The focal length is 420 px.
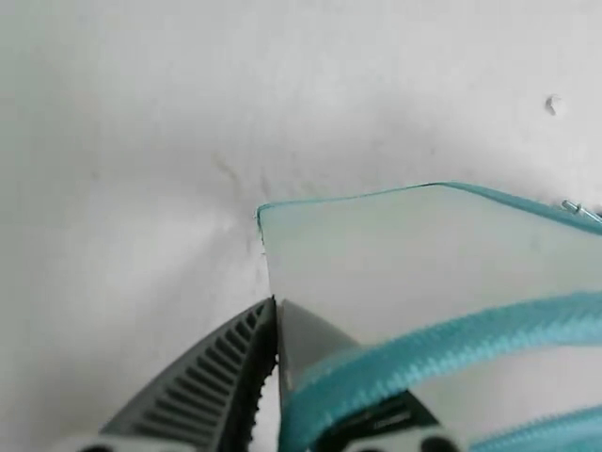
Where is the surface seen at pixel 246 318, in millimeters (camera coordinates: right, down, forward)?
(-15, 26, 122)

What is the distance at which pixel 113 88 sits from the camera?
320 mm

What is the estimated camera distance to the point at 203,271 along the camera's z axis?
30.1 centimetres

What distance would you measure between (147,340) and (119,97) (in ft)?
0.587

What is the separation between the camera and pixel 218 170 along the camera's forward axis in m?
0.311

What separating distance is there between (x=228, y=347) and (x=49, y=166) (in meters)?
0.273

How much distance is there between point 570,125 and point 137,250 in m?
0.329

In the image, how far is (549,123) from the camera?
31.5 centimetres

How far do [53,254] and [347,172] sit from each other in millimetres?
218

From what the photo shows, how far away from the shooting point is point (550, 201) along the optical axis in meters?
0.307

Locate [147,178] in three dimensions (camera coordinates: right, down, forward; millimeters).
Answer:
(-112, -36, 310)

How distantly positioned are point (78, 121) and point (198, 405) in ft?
0.961

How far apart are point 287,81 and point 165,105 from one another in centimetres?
9.3

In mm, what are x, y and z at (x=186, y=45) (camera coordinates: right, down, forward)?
(-87, -139, 325)

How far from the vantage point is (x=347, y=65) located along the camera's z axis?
32.2cm

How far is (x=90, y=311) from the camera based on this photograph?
29.7 centimetres

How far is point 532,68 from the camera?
12.64 inches

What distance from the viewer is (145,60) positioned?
32.3cm
